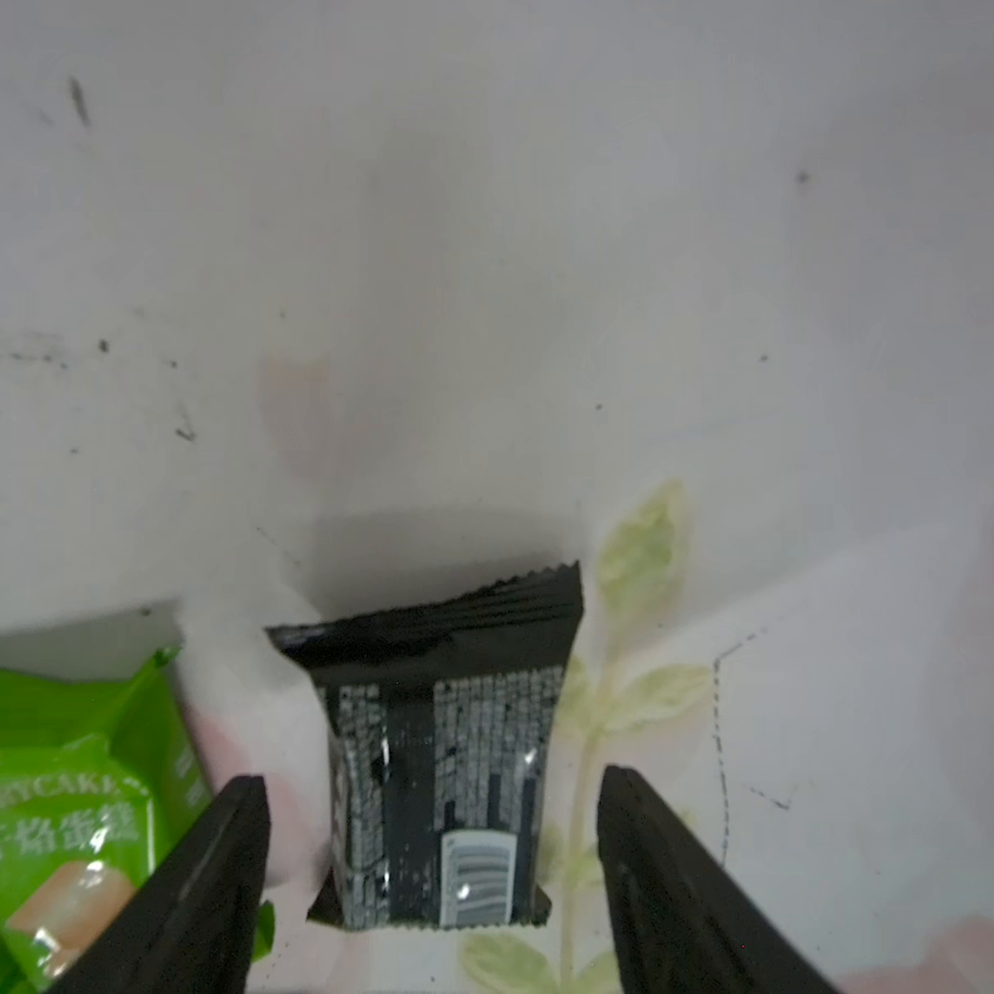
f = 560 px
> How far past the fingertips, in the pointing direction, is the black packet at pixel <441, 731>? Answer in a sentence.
Along the gripper's pointing direction, the black packet at pixel <441, 731> lies ahead of the fingertips by 0.3 inches.
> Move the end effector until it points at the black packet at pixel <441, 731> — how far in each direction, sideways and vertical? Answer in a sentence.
The lateral and vertical move bringing the gripper in line with the black packet at pixel <441, 731> is 0.1 inches to the right and 0.3 inches up.
